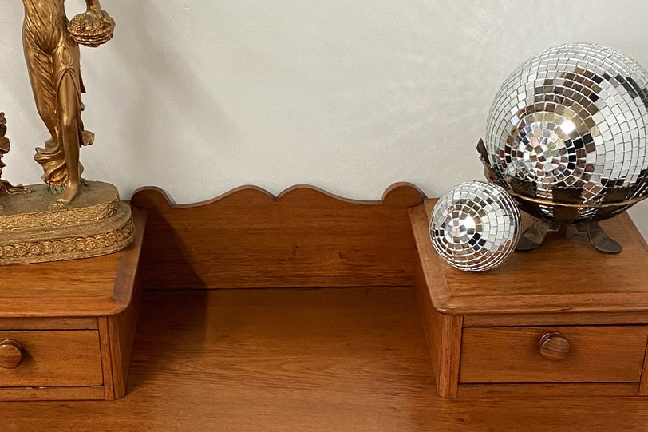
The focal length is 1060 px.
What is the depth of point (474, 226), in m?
1.329
